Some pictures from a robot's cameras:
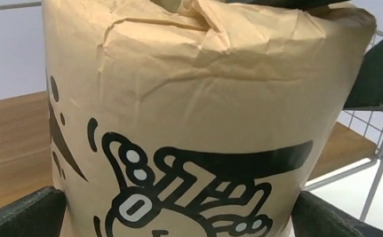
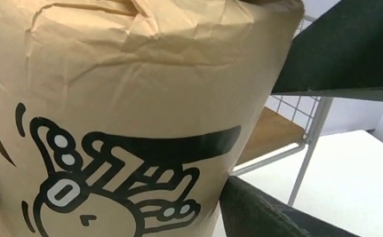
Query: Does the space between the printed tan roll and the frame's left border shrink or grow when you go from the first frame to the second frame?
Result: Shrink.
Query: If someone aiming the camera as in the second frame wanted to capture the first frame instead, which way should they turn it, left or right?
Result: Left.
